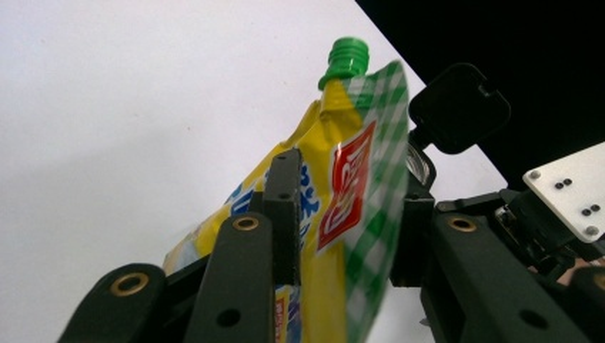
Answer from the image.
### Can you tell me whether point (334, 37) or point (66, 313) is closer to the camera? Return JSON.
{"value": "point (66, 313)"}

### From the camera's point of view, which is nearer: point (102, 26) or point (248, 243)? Return JSON.
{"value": "point (248, 243)"}

### If I'm looking through this camera, how far away is point (353, 225)? Report lengths in mm. Return JSON.
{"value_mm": 85}

### Find the distance between point (86, 202) and the camera. Report lengths in mm. Return JSON.
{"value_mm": 213}

### How far into the scene is point (209, 170), counting from the camera? Report lengths in mm. Return JSON.
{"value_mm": 273}

